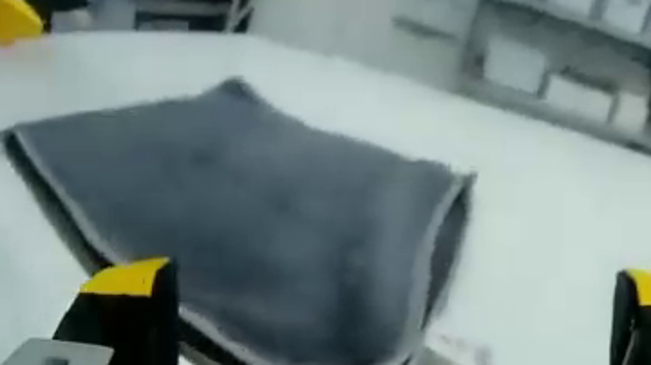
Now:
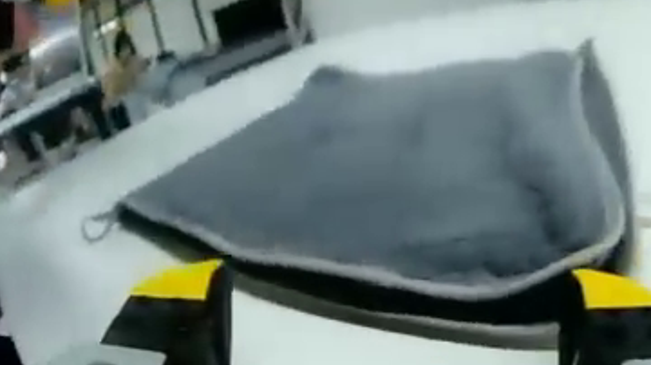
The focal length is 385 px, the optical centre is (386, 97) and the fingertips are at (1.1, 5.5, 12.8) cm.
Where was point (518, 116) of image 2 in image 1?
[376, 220]
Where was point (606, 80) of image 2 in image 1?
[472, 209]
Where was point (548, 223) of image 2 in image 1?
[348, 333]
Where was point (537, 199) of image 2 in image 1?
[350, 308]
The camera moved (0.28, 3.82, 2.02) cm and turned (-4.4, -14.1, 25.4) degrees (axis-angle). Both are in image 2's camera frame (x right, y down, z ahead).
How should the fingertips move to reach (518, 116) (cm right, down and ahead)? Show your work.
Same point in image 1: (376, 220)
Lens distortion: too large to triangulate
Estimated depth ≈ 23.7 cm
Right of the camera ≈ 8.5 cm
Down from the camera ≈ 1.2 cm
Offset = (right, down, depth) - fingertips = (8.5, 1.2, 23.7) - (1.1, 5.5, 12.8) = (7.4, -4.3, 10.9) cm
If I closed now, would that point be between the fingertips? no
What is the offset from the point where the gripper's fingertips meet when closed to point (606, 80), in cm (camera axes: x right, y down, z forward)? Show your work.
Same point in image 1: (472, 209)
Lens distortion: too large to triangulate
Estimated depth ≈ 26.3 cm
Right of the camera ≈ 17.1 cm
Down from the camera ≈ -1.4 cm
Offset = (right, down, depth) - fingertips = (17.1, -1.4, 26.3) - (1.1, 5.5, 12.8) = (16.0, -6.9, 13.5) cm
If I closed now, would that point be between the fingertips? no
